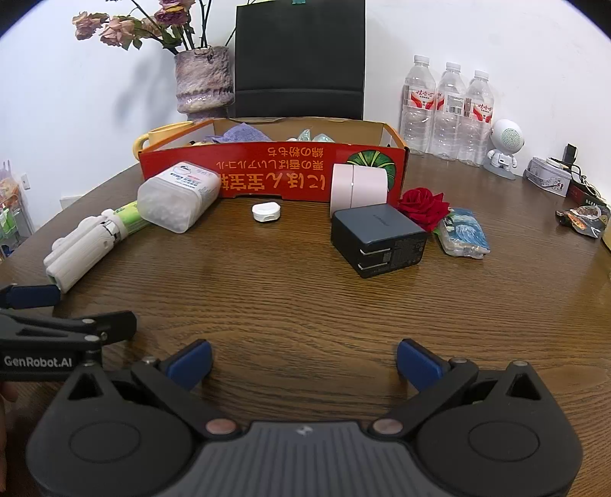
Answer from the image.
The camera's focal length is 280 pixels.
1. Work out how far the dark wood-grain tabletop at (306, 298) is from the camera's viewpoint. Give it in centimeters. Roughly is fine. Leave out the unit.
19
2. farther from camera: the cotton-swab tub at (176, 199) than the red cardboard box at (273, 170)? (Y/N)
N.
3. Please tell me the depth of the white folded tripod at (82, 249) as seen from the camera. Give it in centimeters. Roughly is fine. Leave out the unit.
20
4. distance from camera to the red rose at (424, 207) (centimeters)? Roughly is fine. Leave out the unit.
24
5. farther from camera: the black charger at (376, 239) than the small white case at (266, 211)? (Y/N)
N.
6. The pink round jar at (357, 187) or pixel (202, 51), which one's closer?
pink round jar at (357, 187)
